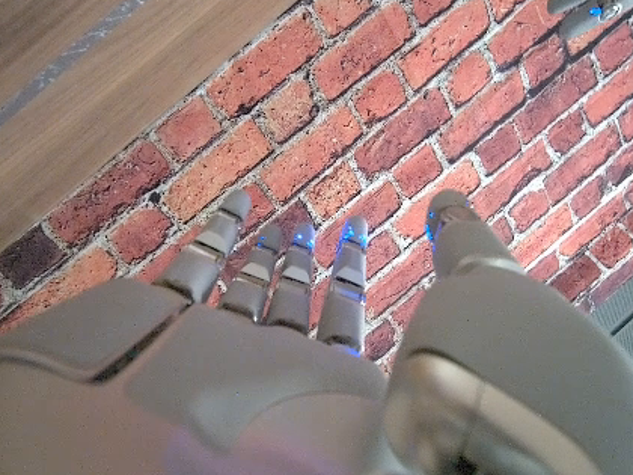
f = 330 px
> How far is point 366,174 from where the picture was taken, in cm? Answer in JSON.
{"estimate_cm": 58.3}
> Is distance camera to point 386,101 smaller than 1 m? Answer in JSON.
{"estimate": true}
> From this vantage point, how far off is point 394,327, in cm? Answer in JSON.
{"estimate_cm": 65.1}
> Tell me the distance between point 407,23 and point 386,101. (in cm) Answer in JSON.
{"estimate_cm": 11.7}
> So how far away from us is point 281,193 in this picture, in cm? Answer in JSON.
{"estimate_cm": 55.9}
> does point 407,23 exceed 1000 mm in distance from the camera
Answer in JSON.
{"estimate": false}
